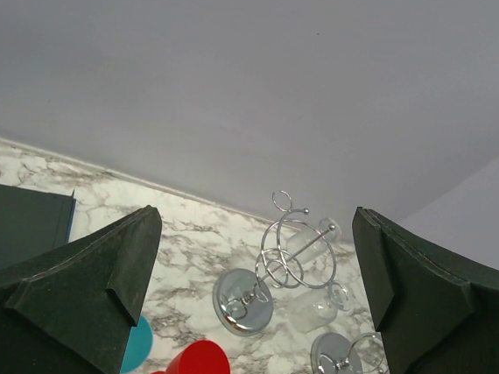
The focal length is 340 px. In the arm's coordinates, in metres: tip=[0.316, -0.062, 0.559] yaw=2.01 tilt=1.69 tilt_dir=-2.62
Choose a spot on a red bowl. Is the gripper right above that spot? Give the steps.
Red bowl: pixel (203, 361)
Going straight down, the gripper lands: below the picture
Gap right in the picture ≈ 0.159 m
Gap up in the picture ≈ 0.083 m
Picture right, in the arm's axes = (cos(yaw), sin(yaw)) = (cos(2.01), sin(2.01)) = (-0.425, 0.905)
Picture up, in the arm's axes = (-sin(yaw), cos(yaw)) = (-0.905, -0.425)
Move = gap right × picture right + gap up × picture up = 0.159 × (-0.425, 0.905) + 0.083 × (-0.905, -0.425) = (-0.143, 0.109) m
New position = tip + move = (0.316, -0.062) + (-0.143, 0.109) = (0.173, 0.047) m
Length of the move = √((-0.143)² + 0.109²) = 0.180 m
Lined up (within 0.02 m)? 0.180 ≥ 0.02, so no
